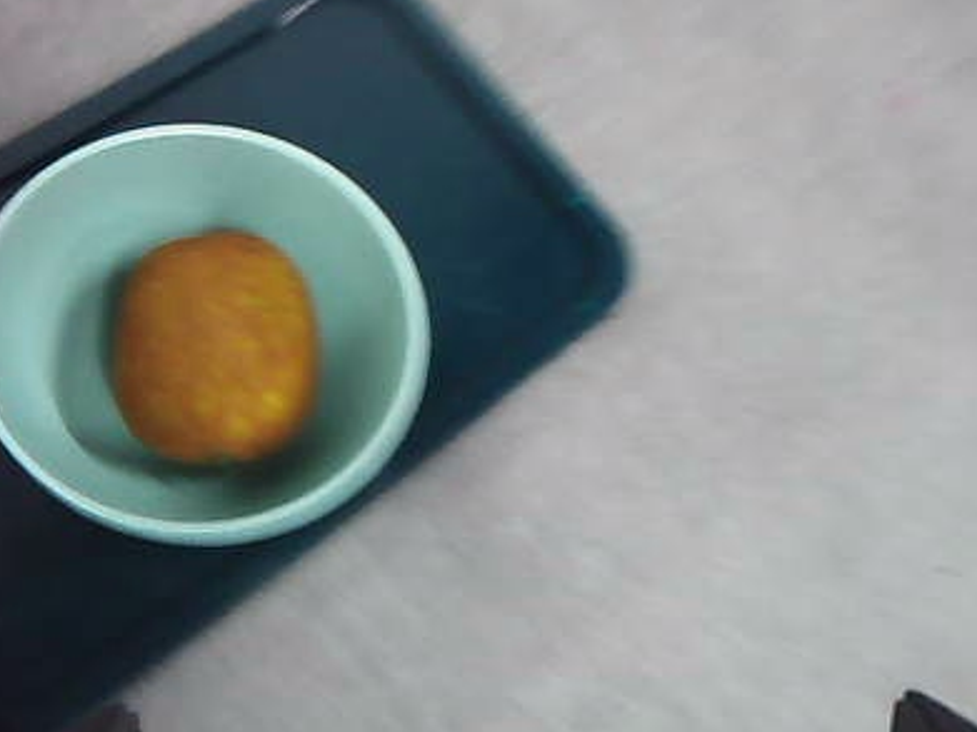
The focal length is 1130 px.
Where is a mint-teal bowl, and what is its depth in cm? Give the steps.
Pixel: (366, 271)
Opposite edges: (196, 126), (196, 545)
Apparent span = 545 - 126 = 419 px
Real span: about 12.5 cm
Distance = focal length * real span / apparent span = 1130 * 12.5 / 419 = 33.7 cm
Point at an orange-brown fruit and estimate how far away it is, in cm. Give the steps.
Pixel: (216, 346)
Opposite edges: (216, 231), (216, 460)
Apparent span = 460 - 231 = 229 px
Real span: about 7.1 cm
Distance = focal length * real span / apparent span = 1130 * 7.1 / 229 = 35.0 cm
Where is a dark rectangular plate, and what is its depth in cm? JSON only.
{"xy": [481, 208], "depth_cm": 40.7}
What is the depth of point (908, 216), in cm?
44.6
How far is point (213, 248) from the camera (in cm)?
34.0
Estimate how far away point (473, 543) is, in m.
0.373
